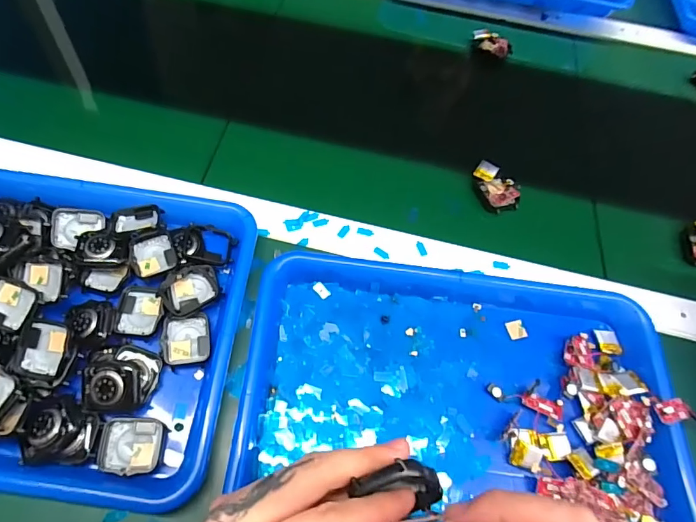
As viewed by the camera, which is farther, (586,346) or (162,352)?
(586,346)

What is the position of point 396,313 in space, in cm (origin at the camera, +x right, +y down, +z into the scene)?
(4.1, 4.6, 38.5)

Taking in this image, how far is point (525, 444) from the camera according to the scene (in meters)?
0.34

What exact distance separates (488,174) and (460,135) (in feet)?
1.60

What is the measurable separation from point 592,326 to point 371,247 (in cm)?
20.9

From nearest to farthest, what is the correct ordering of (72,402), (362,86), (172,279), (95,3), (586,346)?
(72,402), (172,279), (586,346), (95,3), (362,86)

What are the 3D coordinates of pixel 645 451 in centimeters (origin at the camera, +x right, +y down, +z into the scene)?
(22.6, 14.6, 35.3)

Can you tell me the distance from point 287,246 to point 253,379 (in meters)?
0.13

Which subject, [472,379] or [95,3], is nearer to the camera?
[472,379]

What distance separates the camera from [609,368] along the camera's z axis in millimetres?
377

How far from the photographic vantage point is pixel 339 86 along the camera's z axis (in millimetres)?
1089

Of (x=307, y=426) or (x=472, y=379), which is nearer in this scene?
(x=307, y=426)

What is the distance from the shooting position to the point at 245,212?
15.12 inches

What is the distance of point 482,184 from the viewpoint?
0.47 meters

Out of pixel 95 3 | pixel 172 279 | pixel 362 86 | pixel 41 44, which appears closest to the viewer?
pixel 172 279

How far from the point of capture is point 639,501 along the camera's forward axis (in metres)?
0.33

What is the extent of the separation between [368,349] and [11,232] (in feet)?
1.02

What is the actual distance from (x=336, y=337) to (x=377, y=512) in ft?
0.60

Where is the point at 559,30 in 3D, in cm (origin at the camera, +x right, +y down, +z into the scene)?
(29.2, -32.2, 63.3)

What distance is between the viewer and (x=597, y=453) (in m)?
0.34

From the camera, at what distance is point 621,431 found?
0.35 metres

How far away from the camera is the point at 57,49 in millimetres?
769

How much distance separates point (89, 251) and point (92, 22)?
799mm
